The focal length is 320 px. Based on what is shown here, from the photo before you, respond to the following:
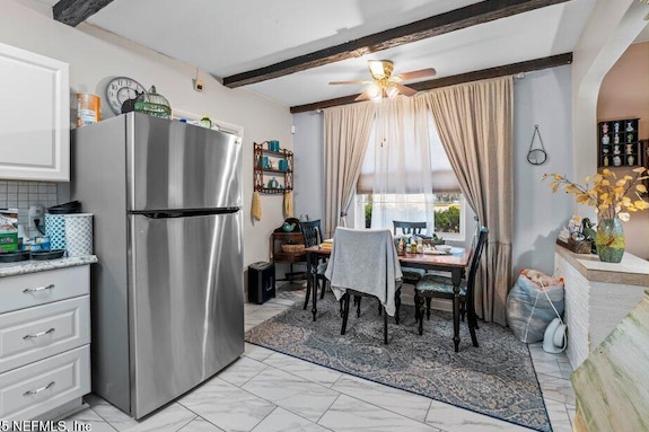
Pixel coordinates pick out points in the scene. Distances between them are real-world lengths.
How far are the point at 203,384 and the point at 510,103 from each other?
368 centimetres

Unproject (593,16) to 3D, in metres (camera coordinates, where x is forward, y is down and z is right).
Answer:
(2.26, -1.47, 1.97)

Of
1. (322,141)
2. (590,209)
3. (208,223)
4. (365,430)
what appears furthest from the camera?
(322,141)

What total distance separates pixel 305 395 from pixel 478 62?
10.9ft

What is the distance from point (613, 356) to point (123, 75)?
3.39 meters

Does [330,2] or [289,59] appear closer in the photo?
[330,2]

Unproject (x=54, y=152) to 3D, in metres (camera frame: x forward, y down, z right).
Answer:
(1.97, -0.40, -1.68)

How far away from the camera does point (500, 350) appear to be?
2598mm

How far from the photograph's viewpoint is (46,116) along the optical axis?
1934 millimetres

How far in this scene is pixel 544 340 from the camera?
2.59 metres

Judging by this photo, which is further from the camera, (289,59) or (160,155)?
(289,59)

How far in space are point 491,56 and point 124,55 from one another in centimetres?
332

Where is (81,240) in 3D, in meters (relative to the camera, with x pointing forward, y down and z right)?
(1.90, 0.14, -1.45)

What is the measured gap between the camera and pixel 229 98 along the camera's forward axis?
12.0 ft

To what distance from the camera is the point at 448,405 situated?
193 cm

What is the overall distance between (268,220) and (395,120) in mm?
2113

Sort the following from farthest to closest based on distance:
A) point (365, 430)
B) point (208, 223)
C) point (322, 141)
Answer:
1. point (322, 141)
2. point (208, 223)
3. point (365, 430)

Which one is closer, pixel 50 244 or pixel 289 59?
pixel 50 244

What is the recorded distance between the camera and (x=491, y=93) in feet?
10.7

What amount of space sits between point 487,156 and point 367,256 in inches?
68.8

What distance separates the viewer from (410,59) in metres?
3.03

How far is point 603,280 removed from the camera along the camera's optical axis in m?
1.96

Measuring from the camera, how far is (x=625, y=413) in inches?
24.3
